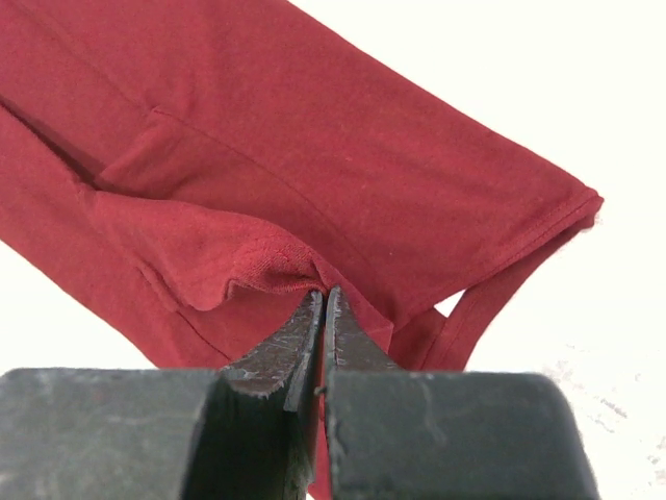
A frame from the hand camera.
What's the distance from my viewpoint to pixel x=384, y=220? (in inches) 10.4 inches
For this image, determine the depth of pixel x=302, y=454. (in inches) 2.7 inches
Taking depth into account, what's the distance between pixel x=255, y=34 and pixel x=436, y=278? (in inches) 7.9 inches
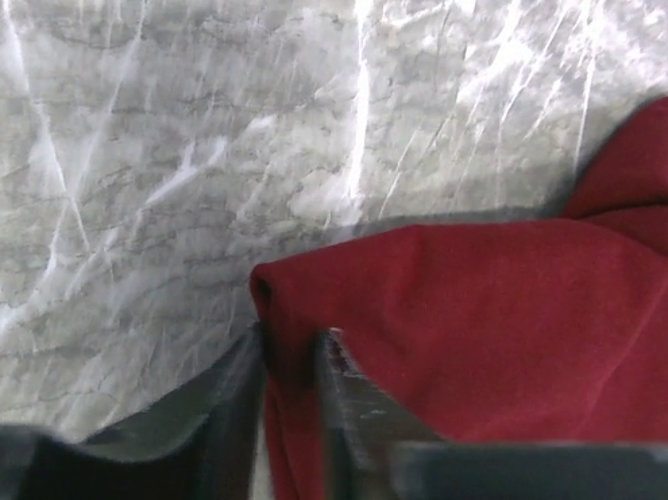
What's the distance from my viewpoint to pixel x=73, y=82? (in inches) 4.7 inches
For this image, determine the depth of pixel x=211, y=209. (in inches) 5.7 inches
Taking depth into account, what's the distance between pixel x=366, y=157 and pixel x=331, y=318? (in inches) 2.1 inches
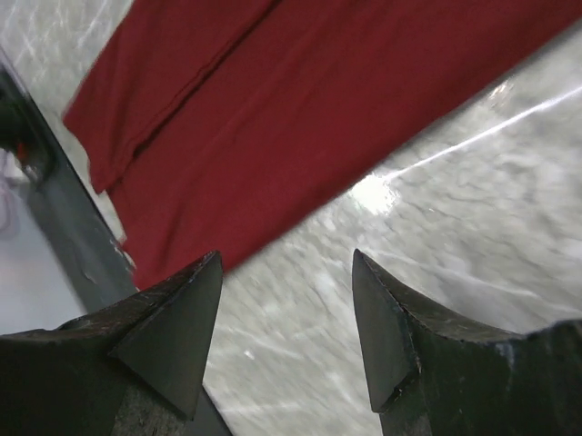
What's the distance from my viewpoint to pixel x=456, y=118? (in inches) 7.3 inches
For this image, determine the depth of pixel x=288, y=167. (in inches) 9.6 inches
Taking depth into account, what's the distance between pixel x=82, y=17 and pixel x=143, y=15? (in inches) 4.7 inches
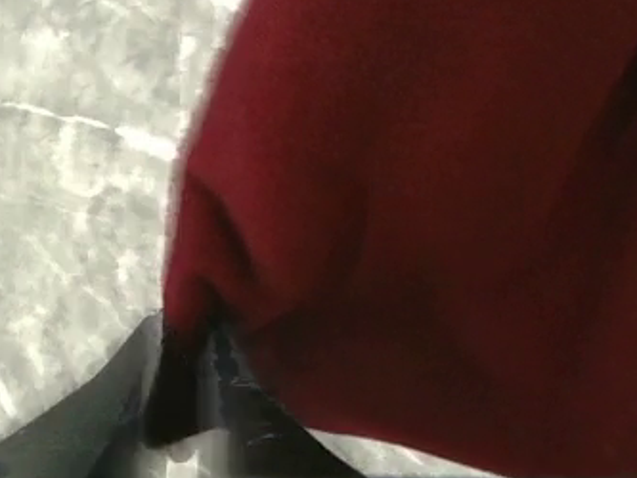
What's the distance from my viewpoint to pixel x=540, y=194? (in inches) 7.1 inches
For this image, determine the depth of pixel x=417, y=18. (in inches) 6.8 inches
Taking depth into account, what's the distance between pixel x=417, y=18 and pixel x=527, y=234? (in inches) 2.2 inches
